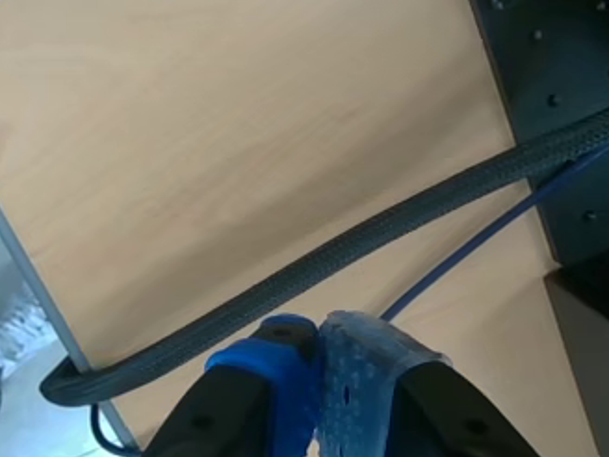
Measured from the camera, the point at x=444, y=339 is 37.5 centimeters away.
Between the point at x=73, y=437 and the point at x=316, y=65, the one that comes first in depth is the point at x=316, y=65.
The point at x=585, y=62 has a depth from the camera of 34.8 centimeters.
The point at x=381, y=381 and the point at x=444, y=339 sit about 27.8 centimeters from each other.
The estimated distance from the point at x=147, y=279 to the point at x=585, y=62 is 22.5 centimeters.
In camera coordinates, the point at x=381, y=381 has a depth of 10.5 centimeters.
